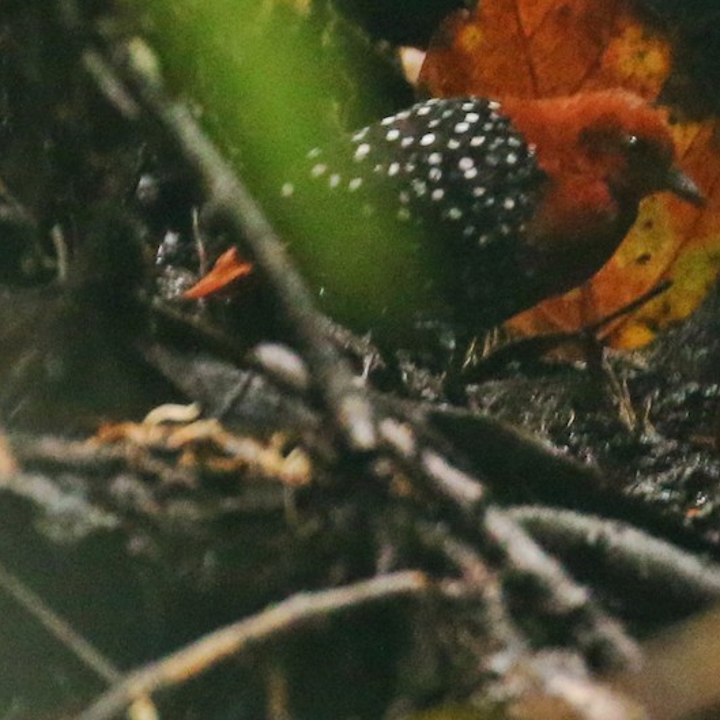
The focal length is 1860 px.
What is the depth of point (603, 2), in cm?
72.2
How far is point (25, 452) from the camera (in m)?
0.511
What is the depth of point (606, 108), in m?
0.727
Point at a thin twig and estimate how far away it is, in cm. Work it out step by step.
Pixel: (354, 395)
Opposite edges: (90, 53), (609, 664)
Size in the image = √((609 − 90)² + (664 − 53)²) = 802 px
Real size ≈ 21.4 cm
Distance = focal length × real size / size in the image = 1860 × 21.4 / 802 = 49.6 cm
